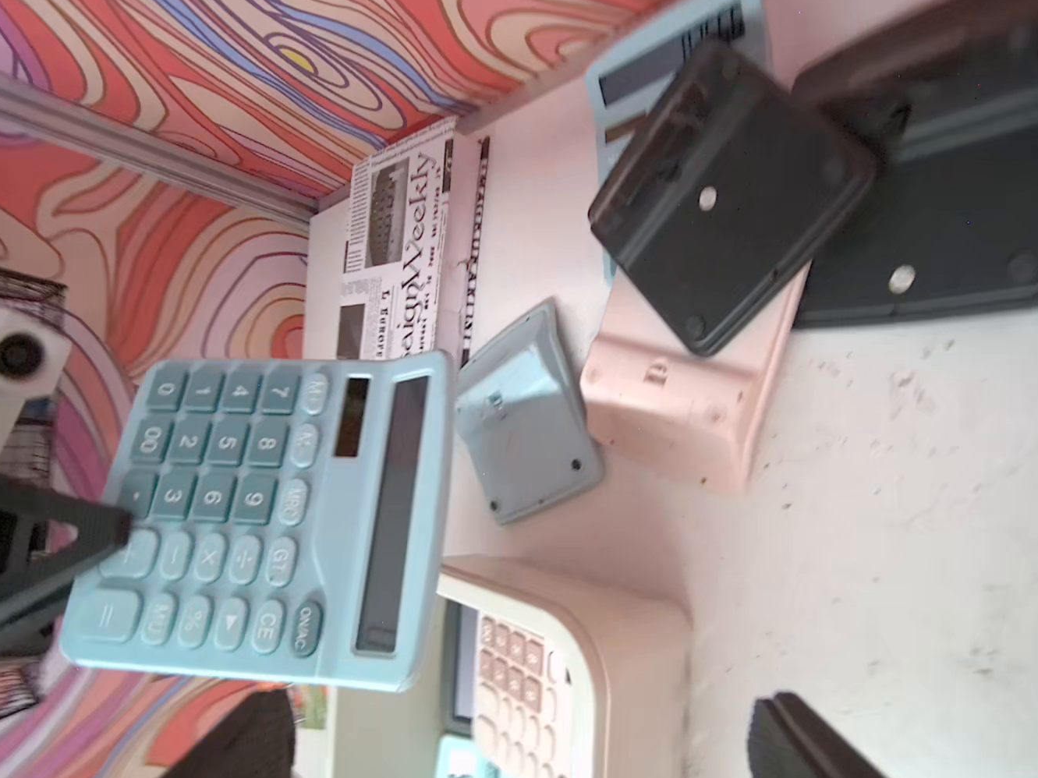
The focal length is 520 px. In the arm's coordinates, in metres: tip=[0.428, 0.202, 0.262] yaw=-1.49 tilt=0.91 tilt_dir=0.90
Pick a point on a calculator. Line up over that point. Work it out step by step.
Calculator: at (263, 518)
Spot straight below the gripper: (860, 570)
Offset right in the image ≈ -0.150 m
Offset up in the image ≈ 0.027 m
Image right, in the arm's axes = (cos(yaw), sin(yaw)) = (cos(-1.49), sin(-1.49)) = (0.081, -0.997)
Image up, in the arm's axes = (-sin(yaw), cos(yaw)) = (0.997, 0.081)
Move = offset right × image right + offset up × image up = -0.150 × (0.081, -0.997) + 0.027 × (0.997, 0.081) = (0.015, 0.152) m
Goal = tip + move = (0.428, 0.202) + (0.015, 0.152) = (0.443, 0.354) m
Distance to move = √(0.015² + 0.152²) = 0.153 m
Lined up to begin with (within 0.02 m)? 0.153 ≥ 0.02, so no
